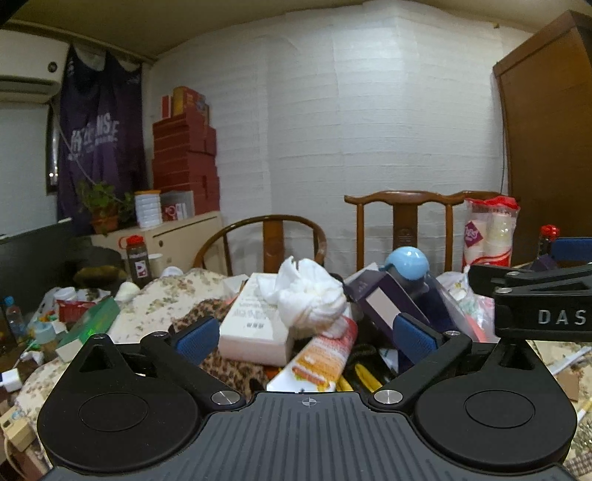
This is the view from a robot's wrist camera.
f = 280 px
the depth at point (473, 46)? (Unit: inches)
44.1 inches
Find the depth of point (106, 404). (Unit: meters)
0.046 meters
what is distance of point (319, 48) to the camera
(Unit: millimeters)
1273 millimeters
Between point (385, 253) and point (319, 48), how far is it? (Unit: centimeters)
124.1 centimeters
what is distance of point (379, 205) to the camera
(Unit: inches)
56.5 inches
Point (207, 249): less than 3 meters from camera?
yes
